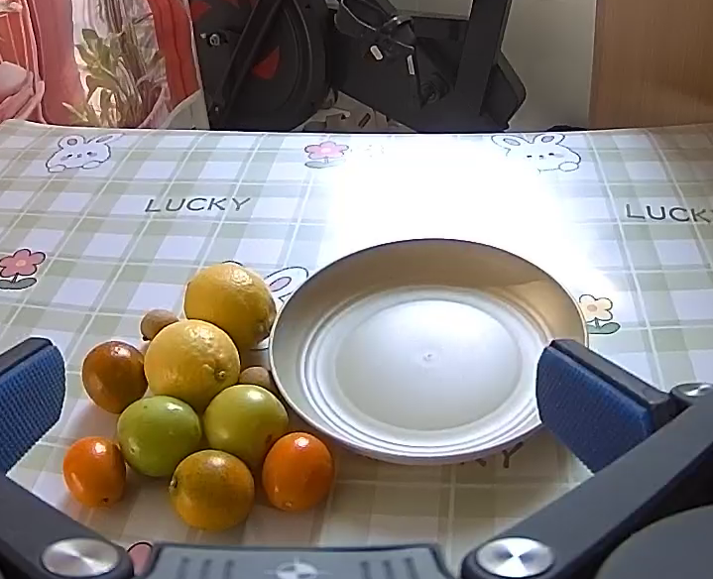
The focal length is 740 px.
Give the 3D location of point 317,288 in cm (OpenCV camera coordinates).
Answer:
(-2.6, -0.1, 49.6)

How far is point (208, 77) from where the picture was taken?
1538 millimetres

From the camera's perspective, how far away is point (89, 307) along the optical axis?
20.55 inches

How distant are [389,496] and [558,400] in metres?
0.28

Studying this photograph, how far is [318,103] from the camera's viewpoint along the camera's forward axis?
1.48 meters

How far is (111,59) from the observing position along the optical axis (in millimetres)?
1168

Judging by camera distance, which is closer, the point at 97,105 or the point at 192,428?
the point at 192,428

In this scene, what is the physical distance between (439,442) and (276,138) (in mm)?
405

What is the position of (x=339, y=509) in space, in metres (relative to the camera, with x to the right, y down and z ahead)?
(-0.007, 0.117, 0.383)

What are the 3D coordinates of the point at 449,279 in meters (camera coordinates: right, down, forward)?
(0.065, -0.007, 0.514)

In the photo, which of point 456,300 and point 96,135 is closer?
point 456,300

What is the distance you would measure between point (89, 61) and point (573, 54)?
971 millimetres

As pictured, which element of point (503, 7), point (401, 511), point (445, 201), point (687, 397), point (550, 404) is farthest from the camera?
point (503, 7)

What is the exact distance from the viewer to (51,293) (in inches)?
21.03

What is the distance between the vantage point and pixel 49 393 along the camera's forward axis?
121 millimetres

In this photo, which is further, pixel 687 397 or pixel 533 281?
pixel 533 281

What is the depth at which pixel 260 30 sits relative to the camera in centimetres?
138.4

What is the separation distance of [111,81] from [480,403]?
968mm

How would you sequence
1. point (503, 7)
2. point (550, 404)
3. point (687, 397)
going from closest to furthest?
point (687, 397) → point (550, 404) → point (503, 7)

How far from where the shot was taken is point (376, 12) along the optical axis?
3.657 feet

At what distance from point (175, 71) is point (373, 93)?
1.280 ft

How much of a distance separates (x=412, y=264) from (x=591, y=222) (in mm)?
157

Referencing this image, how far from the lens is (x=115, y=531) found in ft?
1.23
